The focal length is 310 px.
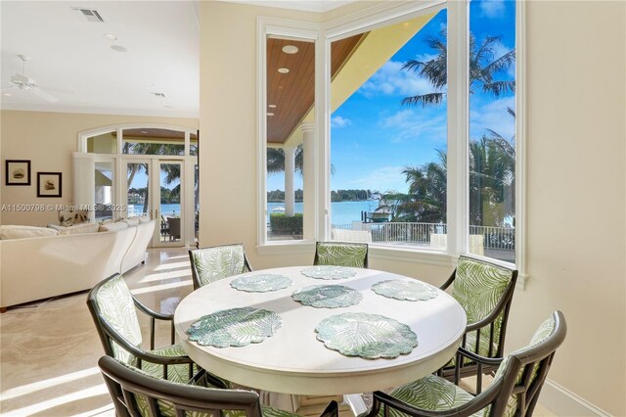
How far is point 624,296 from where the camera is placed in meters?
1.52

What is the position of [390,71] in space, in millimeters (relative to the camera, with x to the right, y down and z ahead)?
(766, -1344, 3082)

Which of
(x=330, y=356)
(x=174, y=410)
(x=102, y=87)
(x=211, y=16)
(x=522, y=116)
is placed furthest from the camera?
(x=102, y=87)

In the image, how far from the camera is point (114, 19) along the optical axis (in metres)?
3.62

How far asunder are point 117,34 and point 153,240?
526 cm

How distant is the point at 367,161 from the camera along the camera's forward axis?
3.21 metres

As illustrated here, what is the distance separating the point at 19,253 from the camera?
3496 millimetres

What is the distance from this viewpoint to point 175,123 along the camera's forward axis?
25.5ft

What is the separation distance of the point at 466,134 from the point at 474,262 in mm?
1244

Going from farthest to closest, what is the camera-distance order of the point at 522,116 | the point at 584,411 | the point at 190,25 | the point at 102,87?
1. the point at 102,87
2. the point at 190,25
3. the point at 522,116
4. the point at 584,411

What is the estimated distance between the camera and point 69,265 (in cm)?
395

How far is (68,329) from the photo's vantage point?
309cm

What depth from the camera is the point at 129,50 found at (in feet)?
14.5

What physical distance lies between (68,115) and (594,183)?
30.7 ft

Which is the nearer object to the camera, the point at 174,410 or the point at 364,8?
the point at 174,410

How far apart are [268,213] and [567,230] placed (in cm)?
237

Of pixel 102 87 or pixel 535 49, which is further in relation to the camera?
pixel 102 87

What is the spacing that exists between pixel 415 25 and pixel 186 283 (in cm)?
447

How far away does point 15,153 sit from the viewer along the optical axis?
711cm

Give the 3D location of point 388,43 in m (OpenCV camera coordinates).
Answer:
(0.74, -1.61, 3.06)

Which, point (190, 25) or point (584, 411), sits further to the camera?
point (190, 25)

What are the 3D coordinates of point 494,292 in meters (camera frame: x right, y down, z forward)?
(0.97, 0.45, 1.68)

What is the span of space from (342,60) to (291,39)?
0.56m
